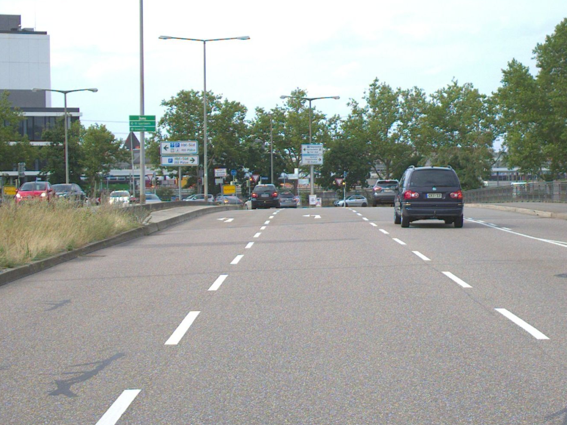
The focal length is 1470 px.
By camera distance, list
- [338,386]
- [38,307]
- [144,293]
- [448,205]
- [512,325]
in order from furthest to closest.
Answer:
[448,205]
[144,293]
[38,307]
[512,325]
[338,386]

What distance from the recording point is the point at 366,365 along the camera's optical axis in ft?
38.6

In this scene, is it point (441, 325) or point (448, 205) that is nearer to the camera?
point (441, 325)

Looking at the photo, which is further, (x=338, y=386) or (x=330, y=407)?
(x=338, y=386)

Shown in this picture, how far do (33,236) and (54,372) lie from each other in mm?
16547

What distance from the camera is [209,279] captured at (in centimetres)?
2172

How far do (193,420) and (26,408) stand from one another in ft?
4.02

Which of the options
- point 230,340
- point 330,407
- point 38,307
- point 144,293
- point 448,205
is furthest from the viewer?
point 448,205

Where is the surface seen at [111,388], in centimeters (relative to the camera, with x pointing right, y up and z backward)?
(-124, -126, -1068)

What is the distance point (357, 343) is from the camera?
13291mm

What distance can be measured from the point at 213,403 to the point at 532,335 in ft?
15.9

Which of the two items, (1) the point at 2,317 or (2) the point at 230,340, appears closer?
(2) the point at 230,340

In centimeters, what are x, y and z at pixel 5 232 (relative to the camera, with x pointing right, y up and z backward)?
(-508, -36, -2715)

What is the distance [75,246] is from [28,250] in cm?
395

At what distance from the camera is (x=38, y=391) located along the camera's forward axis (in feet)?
34.7

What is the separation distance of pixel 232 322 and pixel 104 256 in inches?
569

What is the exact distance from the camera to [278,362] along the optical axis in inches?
474

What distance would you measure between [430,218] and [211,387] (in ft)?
100

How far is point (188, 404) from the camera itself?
978cm

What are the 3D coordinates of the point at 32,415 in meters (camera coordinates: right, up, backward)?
(-1.61, -1.30, -9.51)

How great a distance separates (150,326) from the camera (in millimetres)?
15002

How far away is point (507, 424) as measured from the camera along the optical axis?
8.87 metres

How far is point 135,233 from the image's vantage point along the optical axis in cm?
3637
